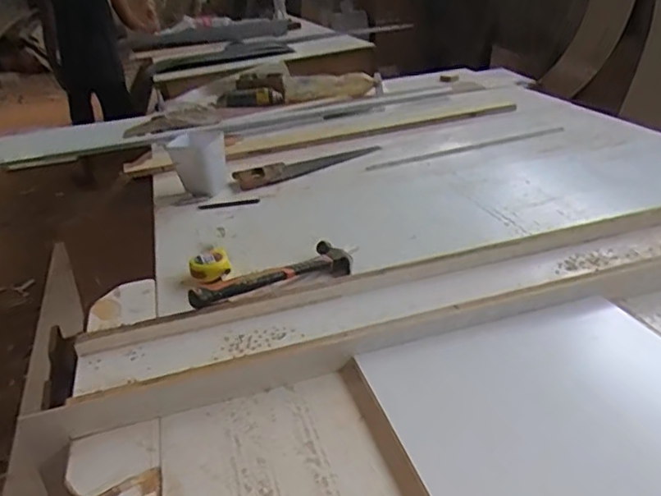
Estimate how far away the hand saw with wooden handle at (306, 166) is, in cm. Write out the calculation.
Edges: (233, 179), (380, 149)
Real size ≈ 36.7 cm
Size in pixels = √((380 - 233)² + (179 - 149)²) = 150 px
Focal length ≈ 600 px
Depth = focal length × real size / size in pixels = 600 × 36.7 / 150 = 146.8 cm
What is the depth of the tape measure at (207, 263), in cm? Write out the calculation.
Edges: (190, 274), (228, 257)
Real size ≈ 6.9 cm
Size in pixels = √((228 - 190)² + (274 - 257)²) = 42 px
Depth = focal length × real size / size in pixels = 600 × 6.9 / 42 = 98.6 cm
